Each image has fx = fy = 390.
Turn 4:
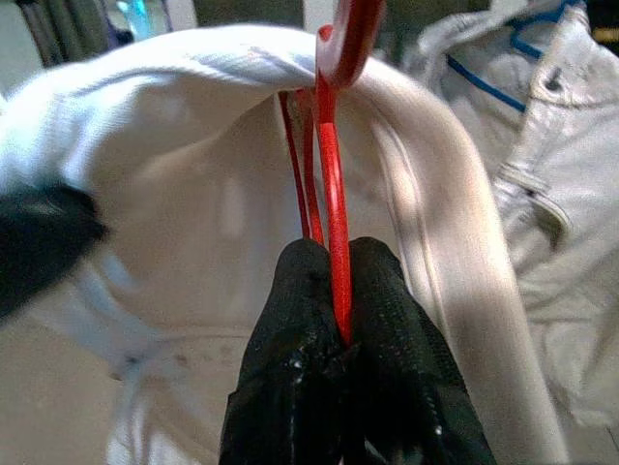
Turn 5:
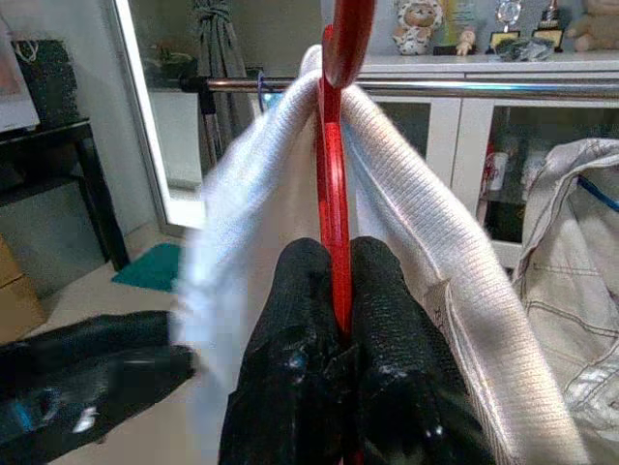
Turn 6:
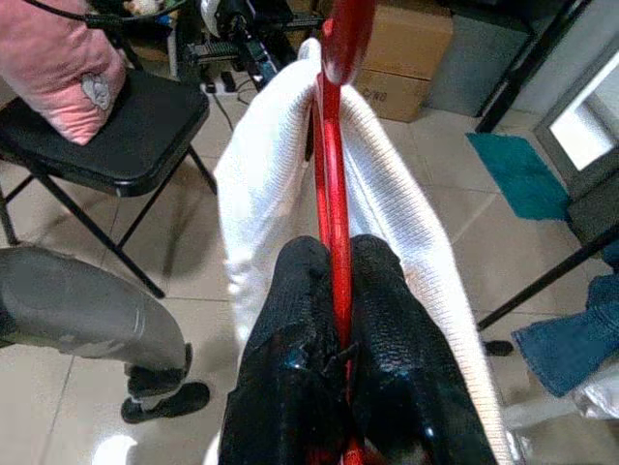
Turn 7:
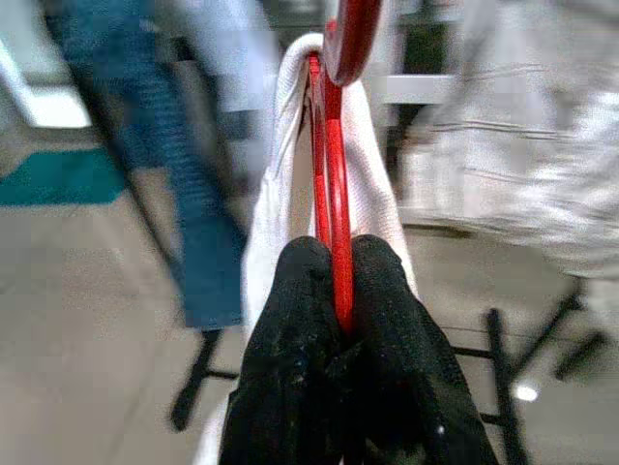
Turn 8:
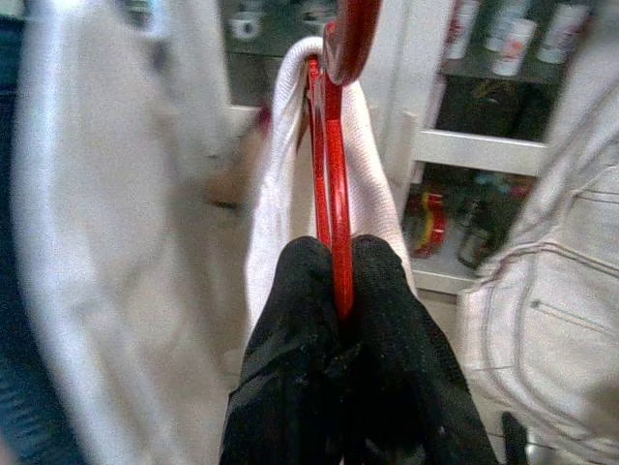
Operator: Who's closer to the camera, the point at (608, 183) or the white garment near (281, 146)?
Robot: the white garment near (281, 146)
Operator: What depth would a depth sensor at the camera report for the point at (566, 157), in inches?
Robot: roughly 11.3 inches
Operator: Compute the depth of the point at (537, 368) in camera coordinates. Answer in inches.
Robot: roughly 13.2 inches
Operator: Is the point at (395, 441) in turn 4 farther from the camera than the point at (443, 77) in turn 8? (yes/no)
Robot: no
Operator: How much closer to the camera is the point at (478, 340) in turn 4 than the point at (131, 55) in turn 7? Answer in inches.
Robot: 9.0 inches
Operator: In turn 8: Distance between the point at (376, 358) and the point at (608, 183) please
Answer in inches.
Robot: roughly 12.1 inches
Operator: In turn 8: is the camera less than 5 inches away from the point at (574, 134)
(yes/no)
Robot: no
